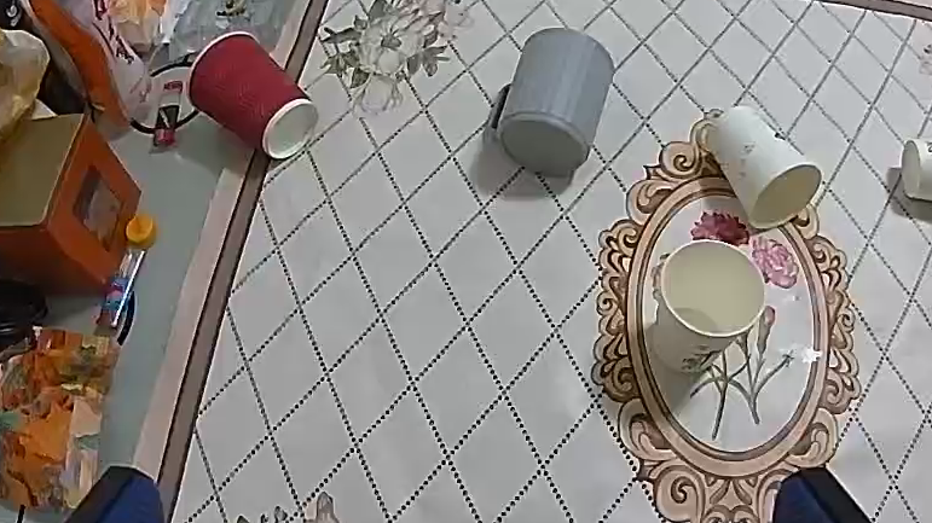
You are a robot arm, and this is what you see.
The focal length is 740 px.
To tow the red cup at (239, 81) further from the centre of the photo, which side of it should the rope be tied to, left or right?
A) left
B) right
-> A
Suppose the orange box at (51, 218) and a cup placed at the exact middle of the image trade positions. Which way does the cup travel, left or right?
A) right
B) left
-> B
If the robot finishes with the red cup at (239, 81) and moves on to the grey cup at (549, 109), is its sideways motion in the image to the left or right?
A) left
B) right
-> B
